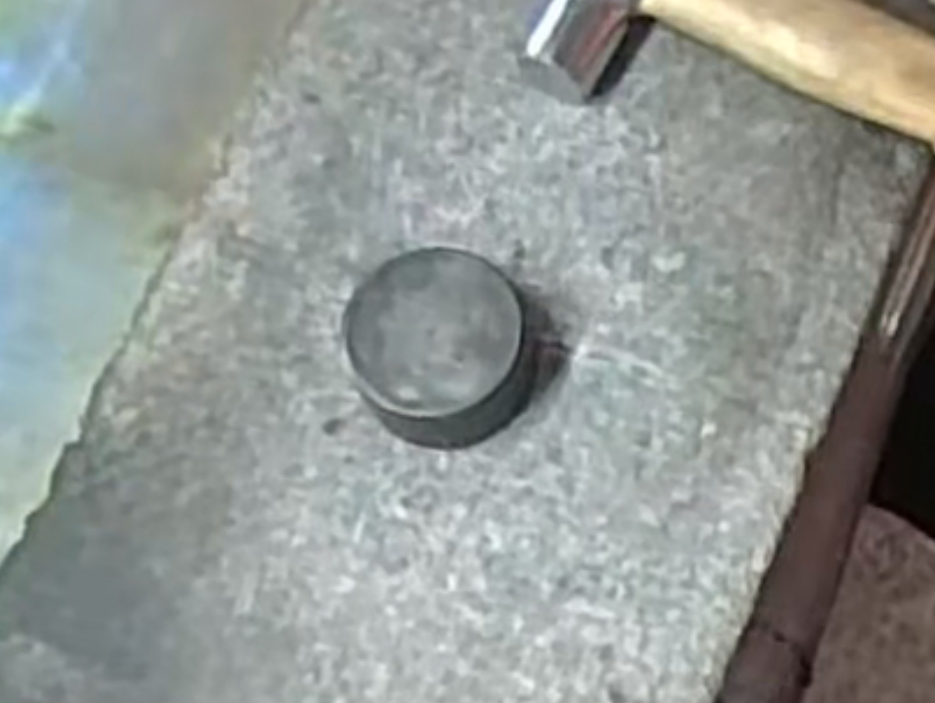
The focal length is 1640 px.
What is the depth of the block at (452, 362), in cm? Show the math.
Endpoints: (439, 247), (439, 451)
Physical size ≈ 4.3 cm
Size in the image = 451 - 247 = 204 px
Depth = focal length · physical size / size in the image = 1640 · 4.3 / 204 = 34.6 cm
